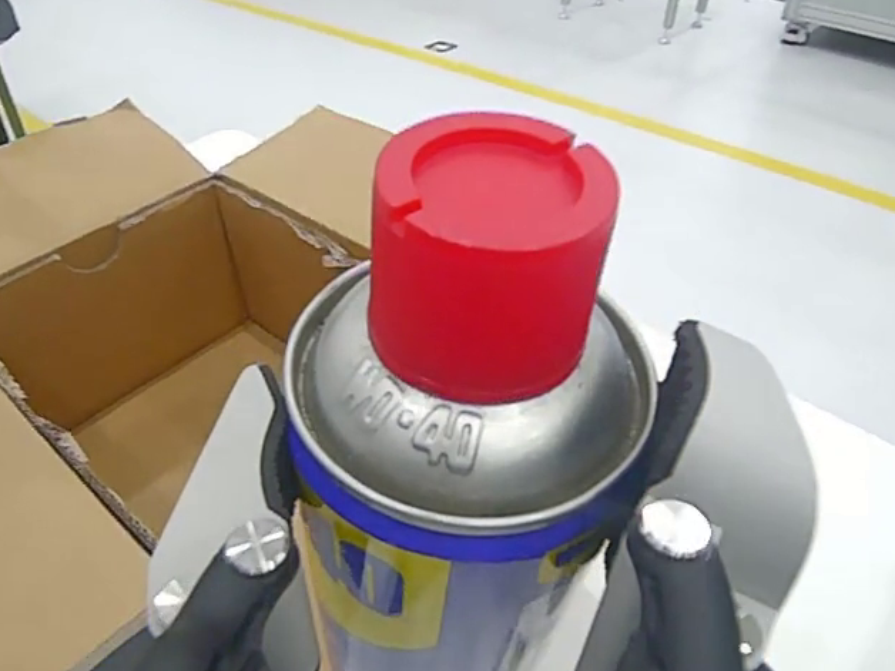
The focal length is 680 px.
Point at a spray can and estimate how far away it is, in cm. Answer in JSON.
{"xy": [468, 393], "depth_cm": 9.2}
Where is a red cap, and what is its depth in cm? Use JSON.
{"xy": [493, 215], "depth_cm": 8.4}
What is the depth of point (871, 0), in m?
2.783
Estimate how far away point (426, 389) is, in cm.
9.4
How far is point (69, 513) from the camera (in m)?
0.325
